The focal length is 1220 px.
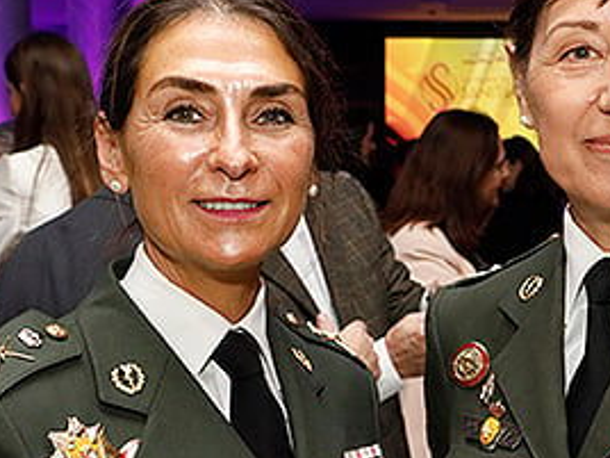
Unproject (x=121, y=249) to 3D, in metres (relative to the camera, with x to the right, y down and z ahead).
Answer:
(-0.30, 0.03, 2.04)

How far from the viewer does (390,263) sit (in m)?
2.73

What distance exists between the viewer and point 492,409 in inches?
53.7

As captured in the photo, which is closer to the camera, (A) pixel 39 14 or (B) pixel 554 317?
(B) pixel 554 317

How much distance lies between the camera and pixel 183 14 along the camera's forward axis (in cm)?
138

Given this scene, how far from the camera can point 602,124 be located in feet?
4.14

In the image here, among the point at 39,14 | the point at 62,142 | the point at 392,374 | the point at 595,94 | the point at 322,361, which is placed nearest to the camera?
the point at 595,94

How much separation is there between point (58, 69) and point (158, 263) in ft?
5.43

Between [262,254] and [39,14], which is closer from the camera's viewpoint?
[262,254]

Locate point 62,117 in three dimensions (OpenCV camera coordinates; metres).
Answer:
(-0.55, -0.25, 2.93)

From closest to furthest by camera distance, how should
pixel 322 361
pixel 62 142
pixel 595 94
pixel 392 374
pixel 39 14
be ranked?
1. pixel 595 94
2. pixel 322 361
3. pixel 392 374
4. pixel 62 142
5. pixel 39 14

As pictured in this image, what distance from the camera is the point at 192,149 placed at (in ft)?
4.35

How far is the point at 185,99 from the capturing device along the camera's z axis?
134cm

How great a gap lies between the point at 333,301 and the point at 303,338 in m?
1.00

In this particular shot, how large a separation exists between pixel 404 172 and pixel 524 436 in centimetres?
238

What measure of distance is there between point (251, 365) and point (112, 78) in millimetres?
362

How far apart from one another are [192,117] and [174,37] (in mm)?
90

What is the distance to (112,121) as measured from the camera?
143 cm

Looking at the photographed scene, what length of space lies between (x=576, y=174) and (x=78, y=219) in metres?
1.21

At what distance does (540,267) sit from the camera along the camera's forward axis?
1440 millimetres

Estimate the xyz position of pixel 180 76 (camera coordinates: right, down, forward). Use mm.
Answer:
(-129, -160, 1334)

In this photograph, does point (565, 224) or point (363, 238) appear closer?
point (565, 224)

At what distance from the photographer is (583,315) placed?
4.49ft
